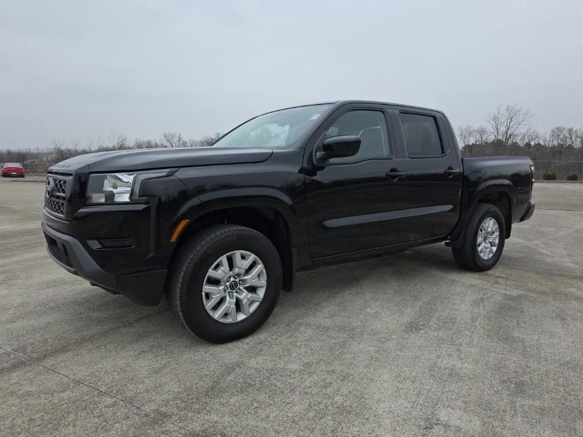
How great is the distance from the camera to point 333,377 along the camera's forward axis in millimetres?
2530

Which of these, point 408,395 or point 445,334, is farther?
point 445,334

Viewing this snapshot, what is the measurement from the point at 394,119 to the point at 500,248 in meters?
2.28

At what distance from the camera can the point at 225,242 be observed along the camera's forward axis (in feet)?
9.30

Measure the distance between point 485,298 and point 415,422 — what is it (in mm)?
2261

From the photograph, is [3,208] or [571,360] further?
[3,208]

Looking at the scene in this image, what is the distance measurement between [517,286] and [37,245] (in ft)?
21.9

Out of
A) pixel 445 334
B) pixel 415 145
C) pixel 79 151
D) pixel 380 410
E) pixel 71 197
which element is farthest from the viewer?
pixel 79 151

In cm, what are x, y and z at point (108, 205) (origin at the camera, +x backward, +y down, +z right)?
(-261, -8, -115)

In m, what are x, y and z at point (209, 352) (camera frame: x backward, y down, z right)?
(-2.86, 0.93, -0.57)

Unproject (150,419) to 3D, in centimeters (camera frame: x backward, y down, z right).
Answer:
(-214, 104, -73)

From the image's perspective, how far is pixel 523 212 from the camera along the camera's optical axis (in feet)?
17.9

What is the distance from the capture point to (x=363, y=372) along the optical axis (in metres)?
2.59

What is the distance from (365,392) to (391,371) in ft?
1.01

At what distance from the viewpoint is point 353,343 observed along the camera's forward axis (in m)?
3.00

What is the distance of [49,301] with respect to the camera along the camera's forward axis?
152 inches

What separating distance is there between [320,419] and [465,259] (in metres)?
3.29

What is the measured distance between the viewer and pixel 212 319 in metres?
2.85

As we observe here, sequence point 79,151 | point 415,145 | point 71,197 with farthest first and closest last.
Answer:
point 79,151, point 415,145, point 71,197

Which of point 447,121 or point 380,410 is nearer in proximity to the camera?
point 380,410

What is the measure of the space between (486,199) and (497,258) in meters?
0.74

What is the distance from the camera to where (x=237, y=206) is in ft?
9.77

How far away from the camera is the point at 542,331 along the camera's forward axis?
320 cm
